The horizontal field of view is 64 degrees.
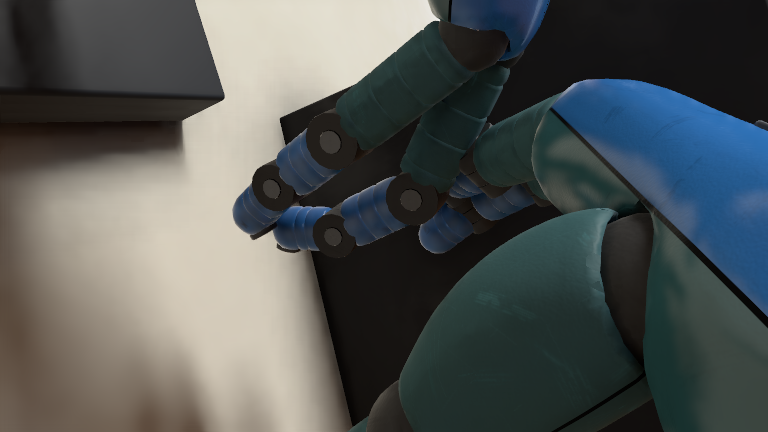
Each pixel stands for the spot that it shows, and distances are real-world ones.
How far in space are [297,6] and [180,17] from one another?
0.450 ft

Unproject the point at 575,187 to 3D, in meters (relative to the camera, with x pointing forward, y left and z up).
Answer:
(0.107, -0.033, 0.005)

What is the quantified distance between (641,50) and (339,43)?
208mm

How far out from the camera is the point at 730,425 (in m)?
0.061

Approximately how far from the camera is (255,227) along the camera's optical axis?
188 mm

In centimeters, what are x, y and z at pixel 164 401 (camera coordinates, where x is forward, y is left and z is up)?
(21.2, 7.5, -6.3)

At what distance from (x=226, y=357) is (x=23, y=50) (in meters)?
0.128

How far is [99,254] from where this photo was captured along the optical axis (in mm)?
206

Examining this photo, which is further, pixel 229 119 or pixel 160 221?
pixel 229 119

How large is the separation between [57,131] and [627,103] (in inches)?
7.07

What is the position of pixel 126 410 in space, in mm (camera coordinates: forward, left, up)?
(199, 83, -63)

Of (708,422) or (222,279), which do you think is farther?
(222,279)

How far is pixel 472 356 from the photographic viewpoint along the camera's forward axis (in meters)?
0.089

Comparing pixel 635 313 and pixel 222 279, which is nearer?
pixel 635 313

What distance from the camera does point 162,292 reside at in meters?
0.223

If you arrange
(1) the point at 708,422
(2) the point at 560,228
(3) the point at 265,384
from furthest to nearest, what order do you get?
(3) the point at 265,384
(2) the point at 560,228
(1) the point at 708,422

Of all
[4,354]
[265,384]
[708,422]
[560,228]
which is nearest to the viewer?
[708,422]

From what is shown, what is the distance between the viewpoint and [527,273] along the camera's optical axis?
8.6cm

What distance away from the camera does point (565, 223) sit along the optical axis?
0.088 m

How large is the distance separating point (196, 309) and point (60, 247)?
56 mm

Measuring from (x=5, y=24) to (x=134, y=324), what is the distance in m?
0.100

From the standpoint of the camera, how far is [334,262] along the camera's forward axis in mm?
299

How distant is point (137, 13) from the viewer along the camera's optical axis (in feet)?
0.701
